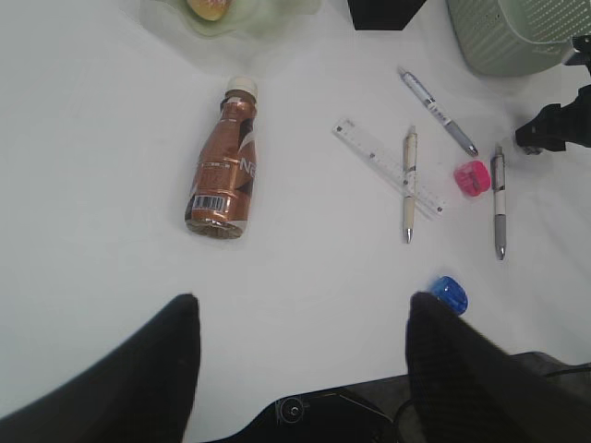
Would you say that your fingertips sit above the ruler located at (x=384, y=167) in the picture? no
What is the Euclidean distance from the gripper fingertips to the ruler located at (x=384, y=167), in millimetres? 428 millimetres
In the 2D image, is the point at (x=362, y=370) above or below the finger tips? below
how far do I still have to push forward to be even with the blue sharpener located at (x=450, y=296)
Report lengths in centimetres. 32.4 centimetres
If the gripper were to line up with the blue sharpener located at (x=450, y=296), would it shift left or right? right
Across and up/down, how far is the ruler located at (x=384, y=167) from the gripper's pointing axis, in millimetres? right 98 millimetres; down 75 millimetres
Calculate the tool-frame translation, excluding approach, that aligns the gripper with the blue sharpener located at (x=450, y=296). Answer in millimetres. right 161 millimetres; down 194 millimetres
